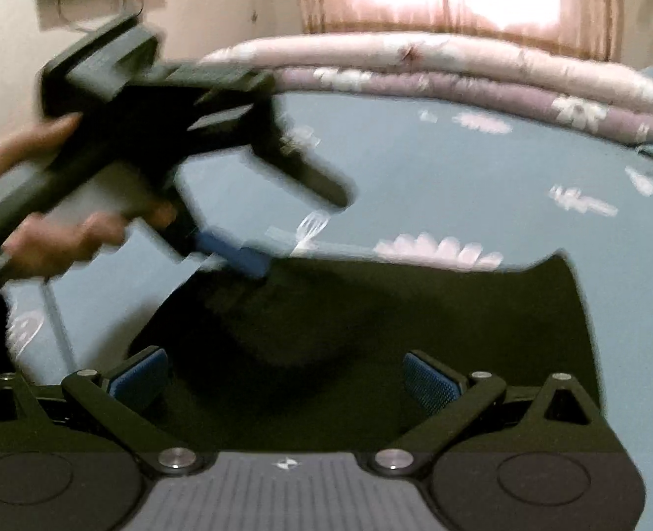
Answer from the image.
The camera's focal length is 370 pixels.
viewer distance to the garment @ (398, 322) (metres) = 0.265
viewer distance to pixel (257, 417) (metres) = 0.206
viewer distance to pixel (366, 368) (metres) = 0.235
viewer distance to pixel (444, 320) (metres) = 0.266
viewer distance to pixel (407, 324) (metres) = 0.263
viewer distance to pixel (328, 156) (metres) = 0.608
